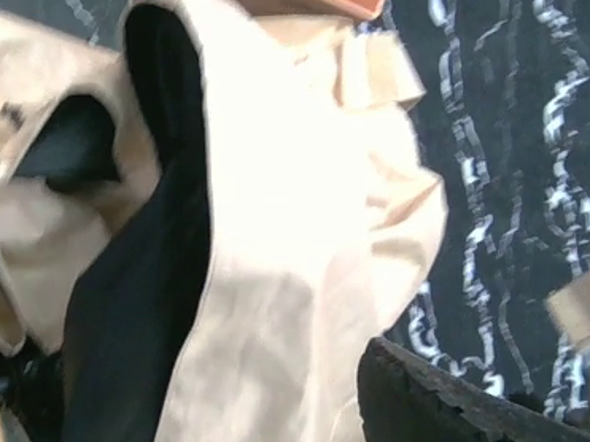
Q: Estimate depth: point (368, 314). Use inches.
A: about 8.2in
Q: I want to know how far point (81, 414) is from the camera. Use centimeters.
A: about 19.9cm
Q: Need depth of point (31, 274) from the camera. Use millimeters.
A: about 215mm
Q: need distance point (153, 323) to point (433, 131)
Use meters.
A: about 0.282m
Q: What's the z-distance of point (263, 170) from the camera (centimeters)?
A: about 17.1cm
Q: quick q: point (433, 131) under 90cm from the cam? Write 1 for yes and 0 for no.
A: 1
